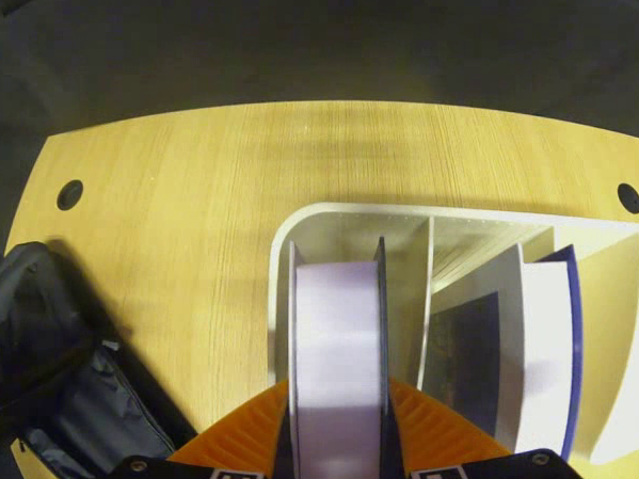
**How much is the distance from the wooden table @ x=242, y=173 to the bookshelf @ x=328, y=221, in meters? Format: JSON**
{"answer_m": 0.248}

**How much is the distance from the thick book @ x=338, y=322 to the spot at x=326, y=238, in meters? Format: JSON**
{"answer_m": 0.082}

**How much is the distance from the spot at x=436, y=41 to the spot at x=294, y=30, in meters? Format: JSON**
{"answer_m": 0.138}

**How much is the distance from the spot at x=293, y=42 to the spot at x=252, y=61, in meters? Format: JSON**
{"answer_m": 0.060}

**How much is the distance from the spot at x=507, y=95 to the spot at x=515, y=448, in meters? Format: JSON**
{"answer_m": 0.413}

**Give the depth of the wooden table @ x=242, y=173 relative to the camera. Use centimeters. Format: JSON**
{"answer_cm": 39.7}

